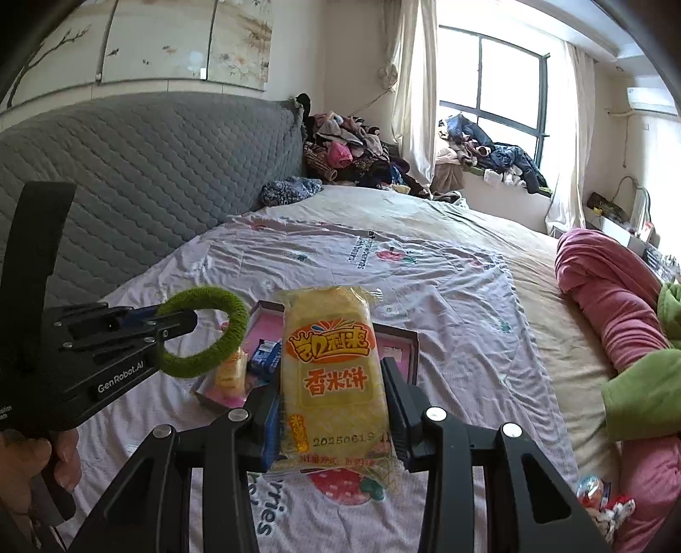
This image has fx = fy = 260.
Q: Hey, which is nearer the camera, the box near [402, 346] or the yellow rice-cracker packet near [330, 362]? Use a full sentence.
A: Weighing the box near [402, 346] against the yellow rice-cracker packet near [330, 362] for camera distance, the nearer is the yellow rice-cracker packet.
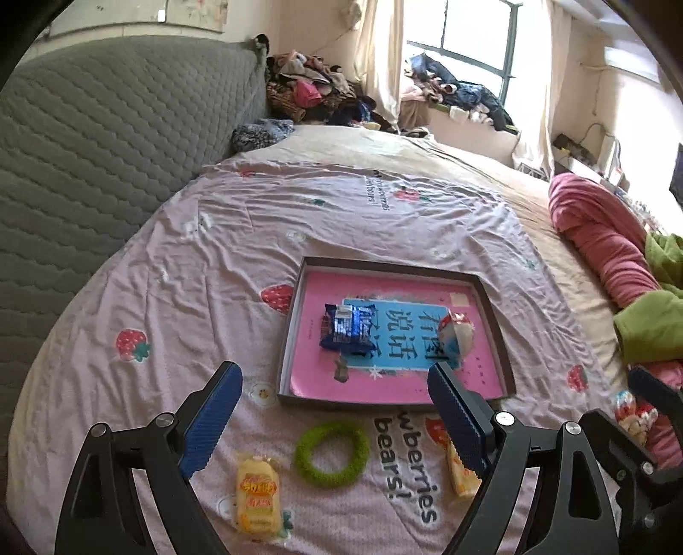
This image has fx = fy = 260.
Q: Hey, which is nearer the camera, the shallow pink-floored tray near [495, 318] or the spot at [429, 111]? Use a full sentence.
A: Weighing the shallow pink-floored tray near [495, 318] against the spot at [429, 111] for camera distance, the nearer is the shallow pink-floored tray near [495, 318].
